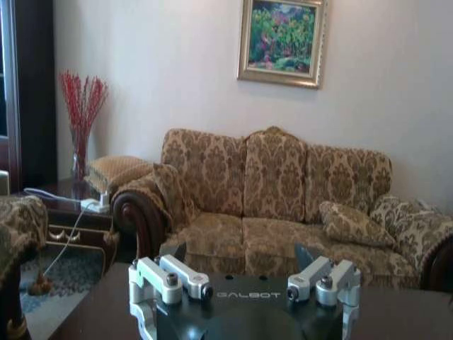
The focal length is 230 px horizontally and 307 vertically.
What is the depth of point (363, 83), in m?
2.192
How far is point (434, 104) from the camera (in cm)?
219.0
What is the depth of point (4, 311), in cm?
93.1
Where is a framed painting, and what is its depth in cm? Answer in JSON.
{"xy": [282, 40], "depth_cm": 216.3}
